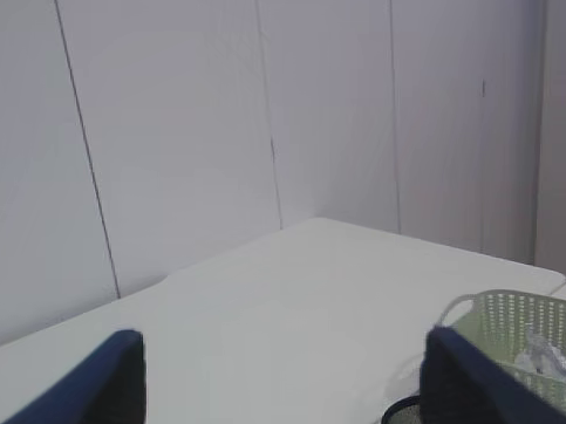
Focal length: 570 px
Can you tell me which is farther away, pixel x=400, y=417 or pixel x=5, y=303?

pixel x=5, y=303

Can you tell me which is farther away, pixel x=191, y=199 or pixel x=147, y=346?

pixel x=191, y=199

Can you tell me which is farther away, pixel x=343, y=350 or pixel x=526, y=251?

pixel x=526, y=251

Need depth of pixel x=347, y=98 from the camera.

135.3 cm

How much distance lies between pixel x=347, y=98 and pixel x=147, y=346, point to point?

76.3 cm

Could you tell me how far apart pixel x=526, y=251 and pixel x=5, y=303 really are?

180.8 cm

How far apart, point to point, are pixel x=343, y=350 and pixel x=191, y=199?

47.4 cm

